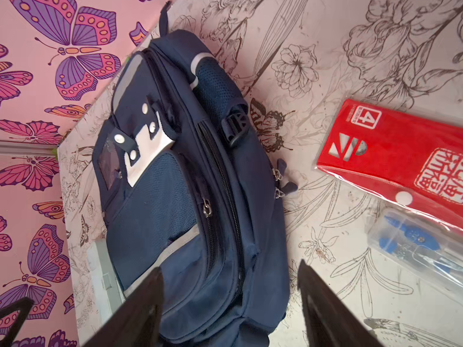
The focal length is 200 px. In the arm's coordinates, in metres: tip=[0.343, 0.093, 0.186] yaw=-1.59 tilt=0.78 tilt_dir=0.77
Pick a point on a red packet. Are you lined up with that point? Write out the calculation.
Red packet: at (444, 169)
Spot straight below the gripper: (313, 216)
Error right in the picture ≈ 0.111 m
Error up in the picture ≈ 0.050 m
Picture right, in the arm's axes = (cos(yaw), sin(yaw)) = (cos(-1.59), sin(-1.59)) = (-0.019, -1.000)
Picture up, in the arm's axes = (-sin(yaw), cos(yaw)) = (1.000, -0.019)
Move = error right * picture right + error up * picture up = 0.111 * (-0.019, -1.000) + 0.050 * (1.000, -0.019) = (0.048, -0.112) m
New position = tip + move = (0.343, 0.093) + (0.048, -0.112) = (0.391, -0.019) m
Length of the move = sqrt(0.048^2 + (-0.112)^2) = 0.122 m
Lined up (within 0.02 m)? 0.122 >= 0.02, so no
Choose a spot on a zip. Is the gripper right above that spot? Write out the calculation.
Zip: at (202, 131)
Spot straight below the gripper: (313, 216)
Error right in the picture ≈ -0.102 m
Error up in the picture ≈ 0.095 m
Picture right, in the arm's axes = (cos(yaw), sin(yaw)) = (cos(-1.59), sin(-1.59)) = (-0.019, -1.000)
Picture up, in the arm's axes = (-sin(yaw), cos(yaw)) = (1.000, -0.019)
Move = error right * picture right + error up * picture up = -0.102 * (-0.019, -1.000) + 0.095 * (1.000, -0.019) = (0.097, 0.100) m
New position = tip + move = (0.343, 0.093) + (0.097, 0.100) = (0.440, 0.193) m
Length of the move = sqrt(0.097^2 + 0.100^2) = 0.139 m
Lined up (within 0.02 m)? 0.139 >= 0.02, so no
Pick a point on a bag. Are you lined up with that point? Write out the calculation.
Bag: at (189, 179)
Spot straight below the gripper: (313, 216)
Error right in the picture ≈ -0.101 m
Error up in the picture ≈ 0.042 m
Picture right, in the arm's axes = (cos(yaw), sin(yaw)) = (cos(-1.59), sin(-1.59)) = (-0.019, -1.000)
Picture up, in the arm's axes = (-sin(yaw), cos(yaw)) = (1.000, -0.019)
Move = error right * picture right + error up * picture up = -0.101 * (-0.019, -1.000) + 0.042 * (1.000, -0.019) = (0.044, 0.100) m
New position = tip + move = (0.343, 0.093) + (0.044, 0.100) = (0.387, 0.193) m
Length of the move = sqrt(0.044^2 + 0.100^2) = 0.109 m
Lined up (within 0.02 m)? 0.109 >= 0.02, so no
